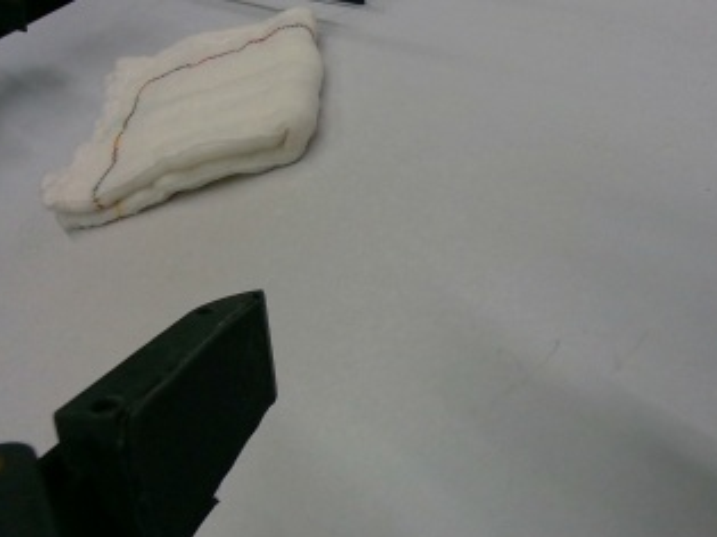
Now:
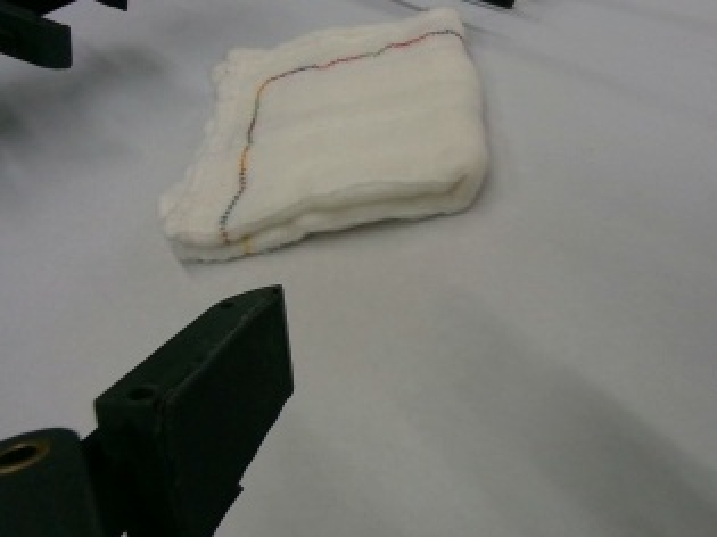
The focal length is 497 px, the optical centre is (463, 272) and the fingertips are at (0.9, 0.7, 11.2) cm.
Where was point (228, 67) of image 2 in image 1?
[116, 74]
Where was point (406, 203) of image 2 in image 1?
[245, 158]
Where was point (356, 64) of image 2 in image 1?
[220, 60]
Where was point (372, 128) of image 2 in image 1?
[221, 104]
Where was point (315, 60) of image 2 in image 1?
[188, 60]
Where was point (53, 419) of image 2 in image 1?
out of view
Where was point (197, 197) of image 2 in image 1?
[75, 173]
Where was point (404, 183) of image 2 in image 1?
[236, 139]
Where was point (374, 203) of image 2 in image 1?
[217, 160]
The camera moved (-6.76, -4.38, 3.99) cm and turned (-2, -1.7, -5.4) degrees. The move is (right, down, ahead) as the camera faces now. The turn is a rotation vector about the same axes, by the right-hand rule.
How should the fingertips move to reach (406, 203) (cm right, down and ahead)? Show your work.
Same point in image 1: (245, 158)
Lens distortion: small
Corrected for the turn = (245, 158) rotated by (2, 1.7, 5.4) degrees = (273, 122)
Shift in x = 273 − 406 = -133 px
Pixels from centre = 273 − 463 = -190 px
Depth = (focal length × move right − pixels from centre × move ahead) / shift = (497 × (-6.76) − (-190) × 3.99) / (-133) = (-3359.72 − (-758.1)) / (-133) = -2601.62 / (-133) = 19.6 cm
Right of the camera = (x − centre x) × depth / focal length = (406 − 463) × 19.6 / 497 = -2.2 cm
Down from the camera = (y − centre y) × depth / focal length = (203 − 272) × 19.6 / 497 = -2.7 cm
From the fingertips = (right, down, depth) − fingertips = (-2.2, -2.7, 19.6) − (0.9, 0.7, 11.2) = (-3.1, -3.4, 8.4) cm
Is that point where the fingertips would close? no
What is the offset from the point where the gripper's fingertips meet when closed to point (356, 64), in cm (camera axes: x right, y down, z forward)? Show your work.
Same point in image 1: (220, 60)
Lens distortion: small
Corrected for the turn = (220, 60) rotated by (2, 1.7, 5.4) degrees = (256, 21)
Shift in x = 256 − 356 = -100 px
Pixels from centre = 256 − 463 = -207 px
Depth = (focal length × move right − pixels from centre × move ahead) / shift = (497 × (-6.76) − (-207) × 3.99) / (-100) = (-3359.72 − (-825.93)) / (-100) = -2533.79 / (-100) = 25.3 cm
Right of the camera = (x − centre x) × depth / focal length = (356 − 463) × 25.3 / 497 = -5.4 cm
Down from the camera = (y − centre y) × depth / focal length = (64 − 272) × 25.3 / 497 = -10.6 cm
From the fingertips = (right, down, depth) − fingertips = (-5.4, -10.6, 25.3) − (0.9, 0.7, 11.2) = (-6.3, -11.3, 14.1) cm
Is that point where the fingertips would close? no
